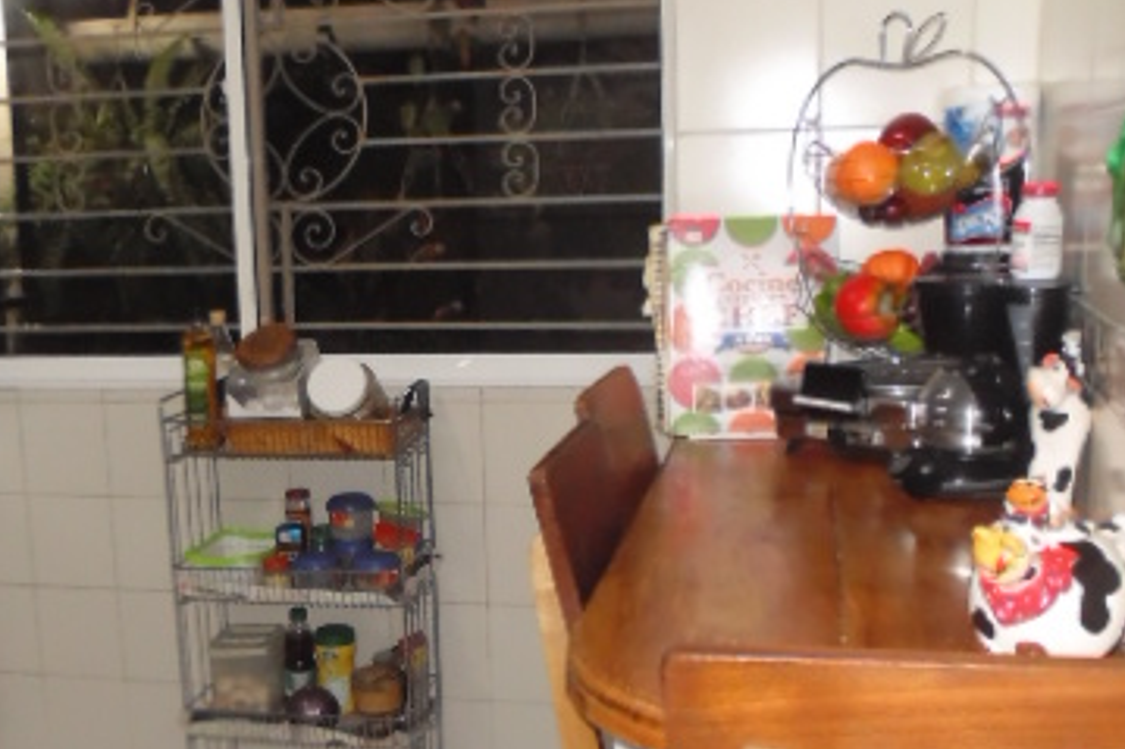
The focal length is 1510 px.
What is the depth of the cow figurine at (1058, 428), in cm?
163.8
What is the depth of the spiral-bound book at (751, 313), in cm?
221.1
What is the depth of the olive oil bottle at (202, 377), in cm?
293.7
